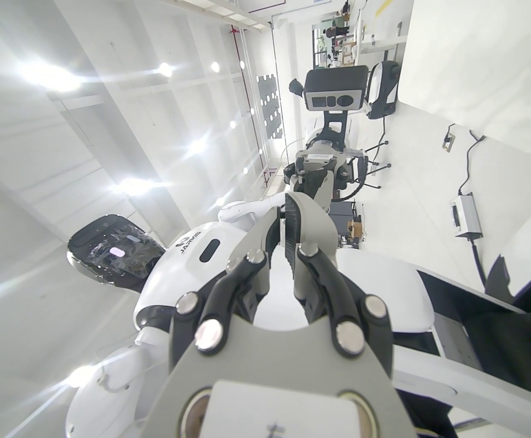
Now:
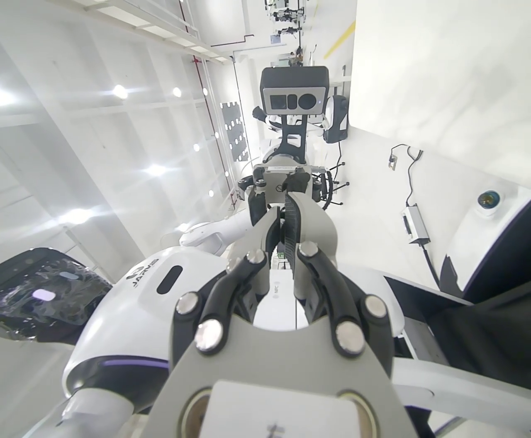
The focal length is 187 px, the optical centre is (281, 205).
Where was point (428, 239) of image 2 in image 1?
[480, 234]
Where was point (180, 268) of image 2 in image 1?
[218, 241]
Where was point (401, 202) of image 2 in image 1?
[452, 190]
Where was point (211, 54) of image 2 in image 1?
[249, 22]
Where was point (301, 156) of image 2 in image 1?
[341, 142]
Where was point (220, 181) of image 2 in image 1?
[254, 158]
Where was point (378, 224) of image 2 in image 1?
[420, 212]
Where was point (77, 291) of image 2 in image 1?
[140, 252]
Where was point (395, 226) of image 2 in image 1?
[441, 216]
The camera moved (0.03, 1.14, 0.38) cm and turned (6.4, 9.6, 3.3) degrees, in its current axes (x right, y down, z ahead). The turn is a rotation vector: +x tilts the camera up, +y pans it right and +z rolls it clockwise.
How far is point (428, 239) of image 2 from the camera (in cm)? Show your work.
Same point in image 1: (480, 234)
Lens distortion: small
With the camera's turn undone = (480, 234) rotated by (-6.4, -9.6, -3.3) degrees = (427, 241)
Parallax in y = 241 - 239 = 2 px, too small to triangulate
Depth by eye ~ 123.8 cm
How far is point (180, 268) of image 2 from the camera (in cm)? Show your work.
Same point in image 1: (218, 241)
Lens distortion: small
With the camera's turn undone = (218, 241) rotated by (-6.4, -9.6, -3.3) degrees = (181, 272)
Parallax in y = 272 - 268 = 4 px, too small to triangulate
Depth by eye ~ 40.4 cm
